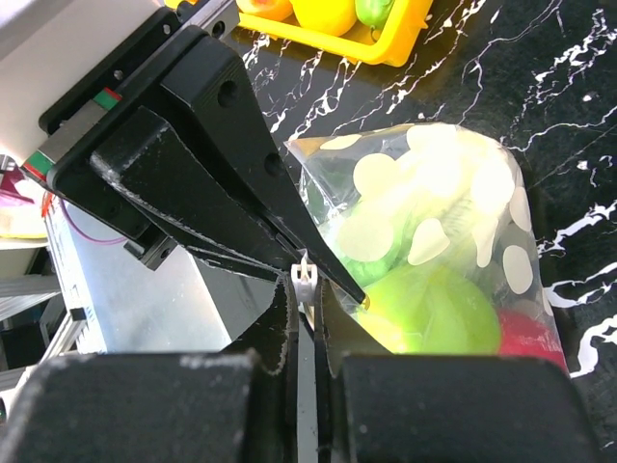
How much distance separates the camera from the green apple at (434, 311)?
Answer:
18.3 cm or so.
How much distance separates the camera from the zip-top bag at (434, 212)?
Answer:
21.0 cm or so.
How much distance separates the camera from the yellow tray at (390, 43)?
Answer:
30.1 cm or so.
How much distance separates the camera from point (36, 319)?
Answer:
257.3 cm or so.
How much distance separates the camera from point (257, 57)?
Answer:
48.1 cm or so.
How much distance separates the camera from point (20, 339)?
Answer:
248.4 cm or so.
